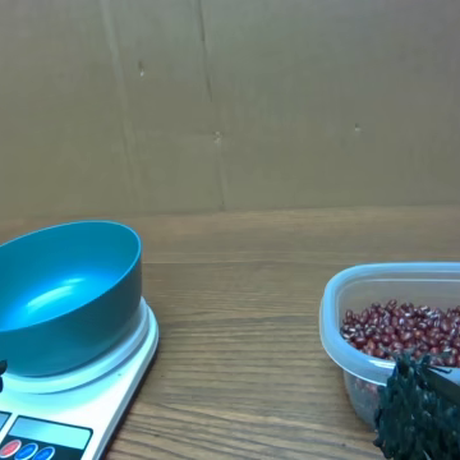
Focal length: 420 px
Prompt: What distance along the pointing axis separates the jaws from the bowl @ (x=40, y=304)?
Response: Approx. 26.8 centimetres.

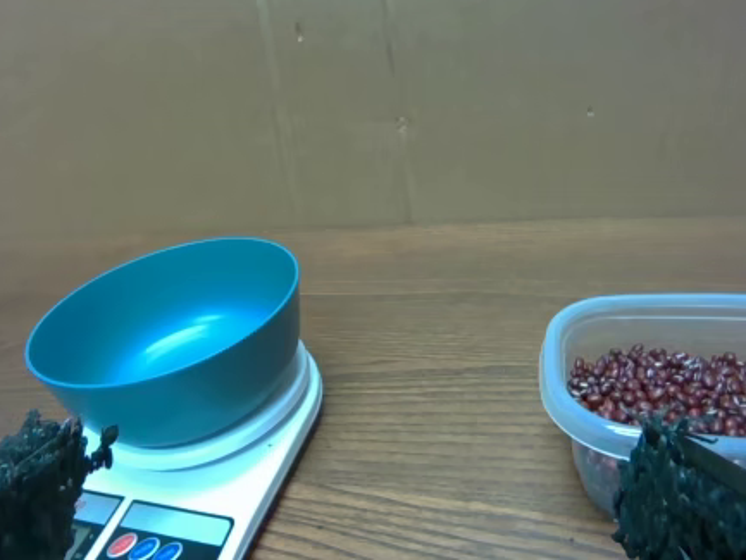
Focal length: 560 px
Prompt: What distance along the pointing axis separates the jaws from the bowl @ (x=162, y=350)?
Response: Approx. 26.8 centimetres.

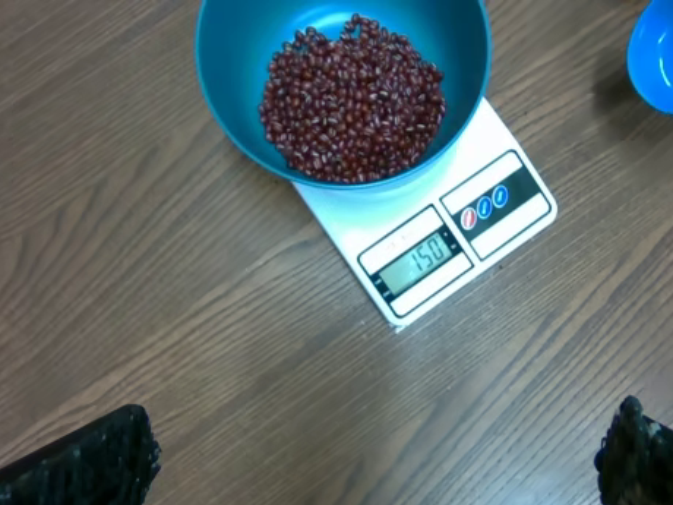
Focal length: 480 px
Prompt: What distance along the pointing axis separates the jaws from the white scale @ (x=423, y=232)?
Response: Approx. 25.0 centimetres.

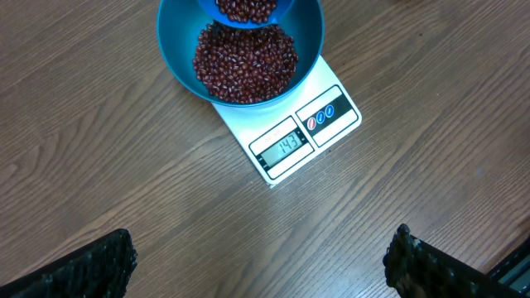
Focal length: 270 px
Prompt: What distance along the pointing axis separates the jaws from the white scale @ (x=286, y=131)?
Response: Approx. 25.0 centimetres.

